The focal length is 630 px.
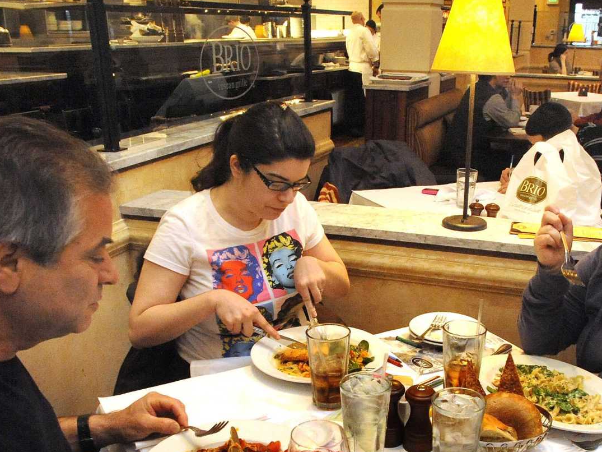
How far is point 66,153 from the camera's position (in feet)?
3.44

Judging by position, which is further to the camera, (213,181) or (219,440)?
(213,181)

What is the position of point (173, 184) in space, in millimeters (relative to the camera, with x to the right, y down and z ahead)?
(-668, -214, 3341)

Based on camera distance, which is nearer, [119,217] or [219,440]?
[219,440]

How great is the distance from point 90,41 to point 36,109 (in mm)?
401

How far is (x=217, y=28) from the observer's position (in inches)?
155

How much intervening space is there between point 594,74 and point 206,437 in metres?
14.1

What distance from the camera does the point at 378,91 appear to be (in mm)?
6157

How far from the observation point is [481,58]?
262cm

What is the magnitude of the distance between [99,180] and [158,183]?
7.13 ft

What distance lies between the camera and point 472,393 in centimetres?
121

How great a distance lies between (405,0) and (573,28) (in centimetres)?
756

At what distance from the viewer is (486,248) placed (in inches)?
90.6

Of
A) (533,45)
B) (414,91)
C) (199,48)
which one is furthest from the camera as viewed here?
(533,45)

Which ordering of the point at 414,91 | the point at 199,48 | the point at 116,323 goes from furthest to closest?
the point at 414,91 → the point at 199,48 → the point at 116,323

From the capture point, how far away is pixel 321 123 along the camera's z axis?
16.9 ft

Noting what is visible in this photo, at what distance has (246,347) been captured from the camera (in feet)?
6.60

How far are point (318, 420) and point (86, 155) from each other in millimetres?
665

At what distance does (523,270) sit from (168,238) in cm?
127

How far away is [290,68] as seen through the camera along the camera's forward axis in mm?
4964

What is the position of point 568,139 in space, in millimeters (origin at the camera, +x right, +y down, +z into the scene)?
(1330, -430, 3129)

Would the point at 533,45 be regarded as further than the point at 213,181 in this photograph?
Yes

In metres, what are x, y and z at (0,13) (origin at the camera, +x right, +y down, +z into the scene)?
(-1.47, -1.04, 3.17)
